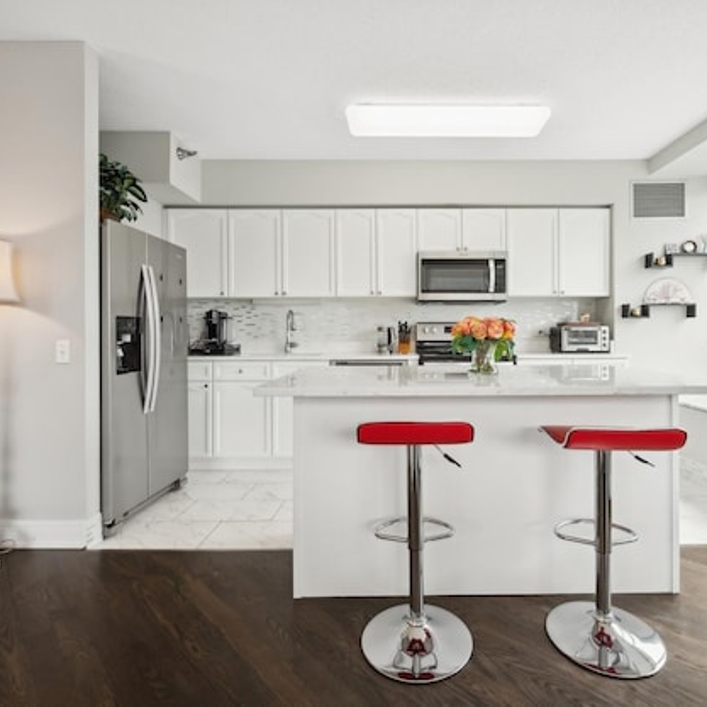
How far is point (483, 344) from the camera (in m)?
2.445
